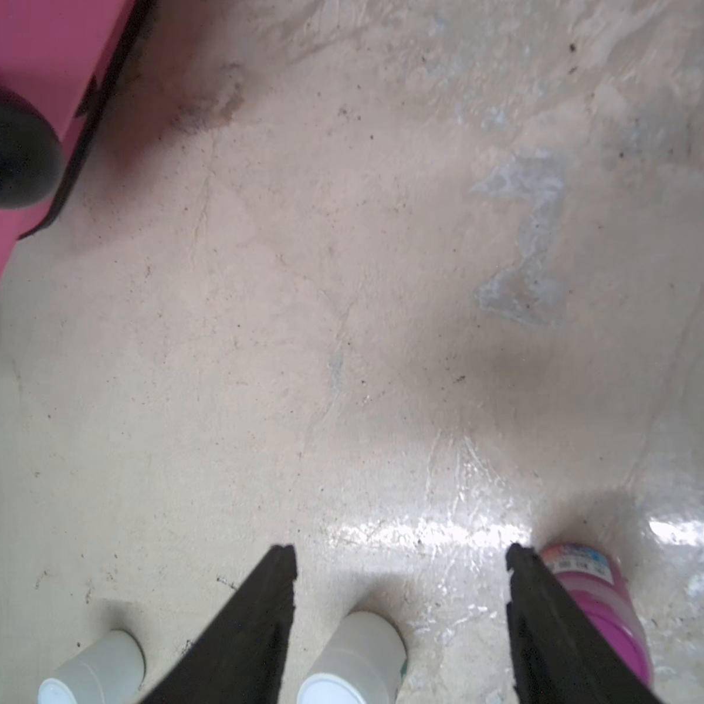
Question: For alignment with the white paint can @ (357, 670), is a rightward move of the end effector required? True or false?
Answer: False.

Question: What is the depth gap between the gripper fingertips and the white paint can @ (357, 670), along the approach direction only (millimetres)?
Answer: 18

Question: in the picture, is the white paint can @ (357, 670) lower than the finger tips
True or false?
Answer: True.

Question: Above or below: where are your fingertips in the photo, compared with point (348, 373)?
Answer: Below.

